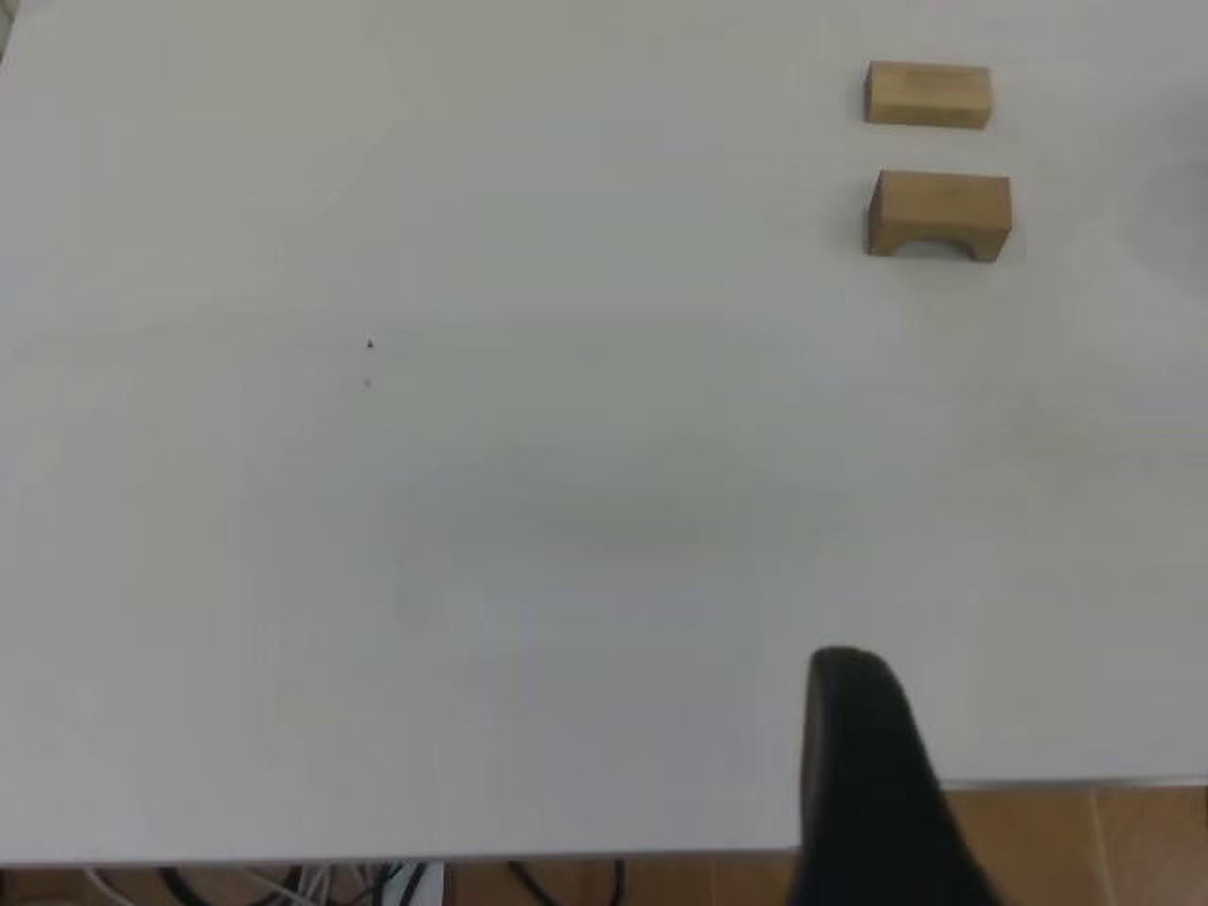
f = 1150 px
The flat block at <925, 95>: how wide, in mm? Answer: about 29 mm
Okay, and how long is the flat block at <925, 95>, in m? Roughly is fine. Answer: about 0.06 m
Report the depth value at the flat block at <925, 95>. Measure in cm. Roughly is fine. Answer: about 57 cm
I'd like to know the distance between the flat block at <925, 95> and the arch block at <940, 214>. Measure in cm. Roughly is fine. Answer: about 8 cm
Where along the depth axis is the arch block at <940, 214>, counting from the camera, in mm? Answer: about 529 mm
